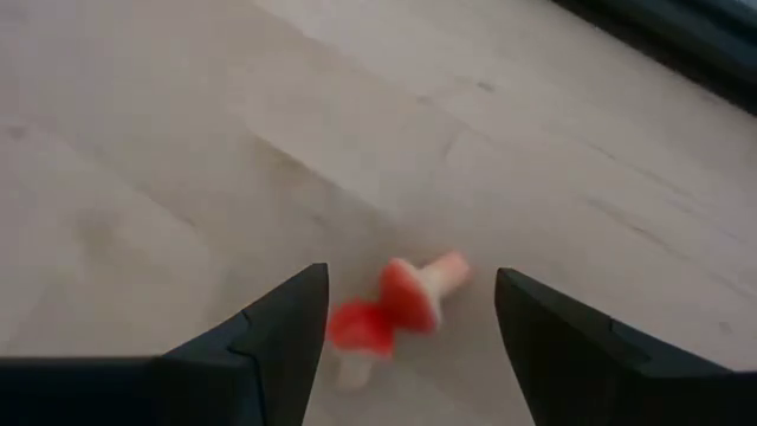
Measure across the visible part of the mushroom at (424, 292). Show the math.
Actual size: about 2.4 cm
Endpoints: (424, 268), (424, 333)
Size in the image = 333 - 268 = 65 px
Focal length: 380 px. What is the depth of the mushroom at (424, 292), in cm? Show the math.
Depth = focal length * actual size / size in the image = 380 * 2.4 / 65 = 14.0 cm
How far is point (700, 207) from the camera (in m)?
0.151
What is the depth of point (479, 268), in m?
0.155
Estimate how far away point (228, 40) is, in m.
0.165
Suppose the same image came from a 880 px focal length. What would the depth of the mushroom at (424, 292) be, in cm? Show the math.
Depth = focal length * actual size / size in the image = 880 * 2.4 / 65 = 32.5 cm
